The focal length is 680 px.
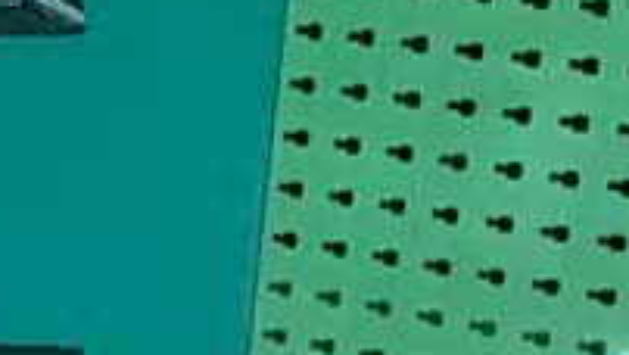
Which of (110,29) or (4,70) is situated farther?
(110,29)

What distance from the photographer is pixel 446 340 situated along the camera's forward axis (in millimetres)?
654

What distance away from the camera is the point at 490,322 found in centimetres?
65.7

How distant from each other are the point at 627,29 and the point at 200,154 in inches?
15.12

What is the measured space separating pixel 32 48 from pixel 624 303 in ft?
1.732

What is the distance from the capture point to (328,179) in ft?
2.198

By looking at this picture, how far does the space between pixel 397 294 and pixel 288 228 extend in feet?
0.419

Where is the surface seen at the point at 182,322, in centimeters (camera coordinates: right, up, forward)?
(-10.7, -12.0, 56.3)

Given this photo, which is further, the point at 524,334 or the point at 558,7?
the point at 524,334

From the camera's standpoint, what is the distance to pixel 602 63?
582 millimetres

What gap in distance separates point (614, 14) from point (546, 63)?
0.072 metres

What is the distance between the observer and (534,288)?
2.050 ft

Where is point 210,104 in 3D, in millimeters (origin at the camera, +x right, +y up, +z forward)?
(-82, 58, 550)

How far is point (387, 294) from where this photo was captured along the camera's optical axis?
66.6cm

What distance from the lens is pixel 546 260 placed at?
0.616 m

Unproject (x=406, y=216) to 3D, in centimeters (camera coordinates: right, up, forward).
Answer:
(9.1, -3.8, 65.1)

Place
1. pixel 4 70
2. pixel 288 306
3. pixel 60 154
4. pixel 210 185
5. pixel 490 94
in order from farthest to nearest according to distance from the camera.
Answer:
pixel 288 306 > pixel 490 94 > pixel 210 185 > pixel 60 154 > pixel 4 70

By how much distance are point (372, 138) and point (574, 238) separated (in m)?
0.213

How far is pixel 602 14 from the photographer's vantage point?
59.4 centimetres

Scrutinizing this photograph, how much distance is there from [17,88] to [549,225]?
48.1 cm

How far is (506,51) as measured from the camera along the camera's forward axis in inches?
23.86

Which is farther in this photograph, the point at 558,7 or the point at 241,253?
the point at 241,253

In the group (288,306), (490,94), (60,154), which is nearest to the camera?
(60,154)
